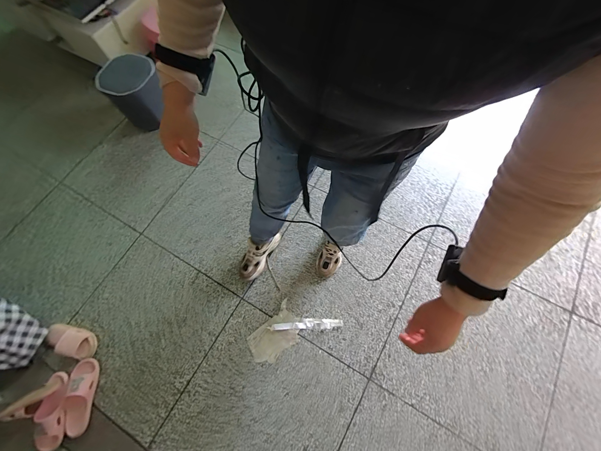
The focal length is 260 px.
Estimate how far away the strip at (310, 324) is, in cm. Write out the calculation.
Edge pixels: (271, 324), (343, 323)
True size parallel to the image plane ≈ 29.3 cm
Size in the image = √((343 - 271)² + (324 - 323)²) = 72 px
Distance = focal length · true size / size in the image = 260 · 29.3 / 72 = 105.8 cm
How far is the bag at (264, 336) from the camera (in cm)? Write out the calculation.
Edge pixels: (299, 317), (256, 362)
True size parallel to the image plane ≈ 25.3 cm
Size in the image = √((299 - 256)² + (362 - 317)²) = 62 px
Distance = focal length · true size / size in the image = 260 · 25.3 / 62 = 106.1 cm
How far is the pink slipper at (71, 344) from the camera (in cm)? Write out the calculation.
Edge pixels: (46, 336), (97, 348)
True size parallel to the image plane ≈ 21.1 cm
Size in the image = √((97 - 46)² + (348 - 336)²) = 52 px
Distance = focal length · true size / size in the image = 260 · 21.1 / 52 = 105.5 cm
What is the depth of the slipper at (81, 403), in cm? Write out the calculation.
Edge pixels: (88, 358), (70, 438)
True size parallel to the image plane ≈ 31.3 cm
Size in the image = √((88 - 70)² + (438 - 358)²) = 82 px
Distance = focal length · true size / size in the image = 260 · 31.3 / 82 = 99.2 cm
